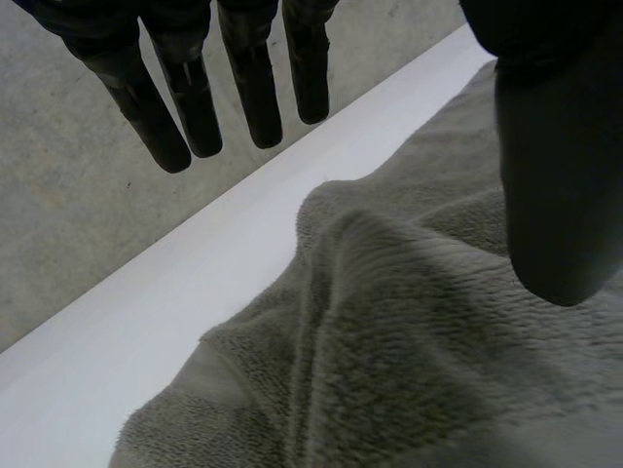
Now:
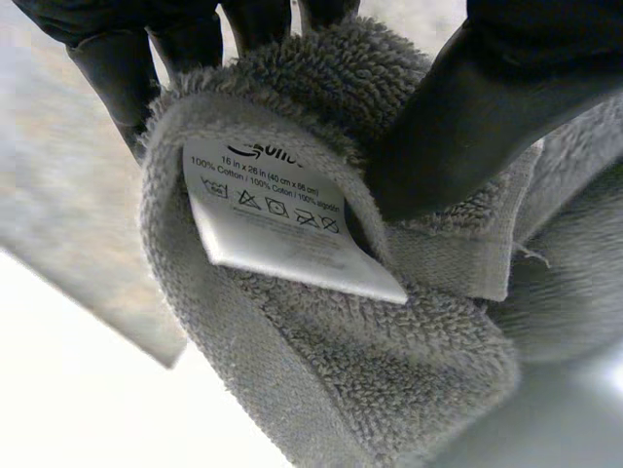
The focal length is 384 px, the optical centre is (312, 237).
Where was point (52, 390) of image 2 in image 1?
out of view
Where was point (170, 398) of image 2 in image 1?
out of view
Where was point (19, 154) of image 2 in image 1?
out of view
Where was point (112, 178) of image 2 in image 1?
out of view
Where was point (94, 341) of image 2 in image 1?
out of view
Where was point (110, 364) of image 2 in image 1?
out of view
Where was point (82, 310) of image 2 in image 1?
out of view
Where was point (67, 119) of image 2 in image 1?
out of view
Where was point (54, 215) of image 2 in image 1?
out of view
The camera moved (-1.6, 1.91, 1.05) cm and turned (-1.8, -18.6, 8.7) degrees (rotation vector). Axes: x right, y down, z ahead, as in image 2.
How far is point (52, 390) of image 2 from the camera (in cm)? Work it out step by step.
In image 1: out of view, so can't triangulate
Estimated depth ≈ 45.0 cm
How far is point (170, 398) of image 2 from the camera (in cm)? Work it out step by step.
In image 1: out of view, so can't triangulate
Estimated depth ≈ 56.9 cm
